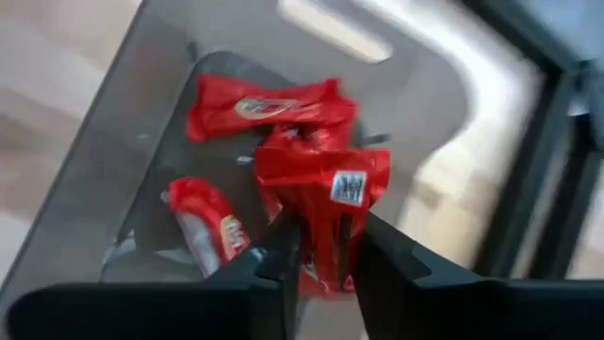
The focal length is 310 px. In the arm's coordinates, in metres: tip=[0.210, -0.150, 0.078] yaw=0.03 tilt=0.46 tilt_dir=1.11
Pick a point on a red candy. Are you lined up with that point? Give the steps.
Red candy: at (326, 193)
Going straight down, the gripper lands at: (284, 204)
Offset right in the image ≈ -0.010 m, ignoring height (the point only appears right of the landing spot because of the viewpoint)
Offset up in the image ≈ 0.010 m
Image right, in the arm's axes = (cos(yaw), sin(yaw)) = (cos(0.03), sin(0.03)) = (1.000, 0.030)
Image up, in the arm's axes = (-sin(yaw), cos(yaw)) = (-0.030, 1.000)
Move = offset right × image right + offset up × image up = -0.010 × (1.000, 0.030) + 0.010 × (-0.030, 1.000) = (-0.010, 0.010) m
Goal = tip + move = (0.210, -0.150) + (-0.010, 0.010) = (0.200, -0.140) m
Length of the move = √((-0.010)² + 0.010²) = 0.014 m
Lined up (within 0.02 m)? 0.014 < 0.02, so yes
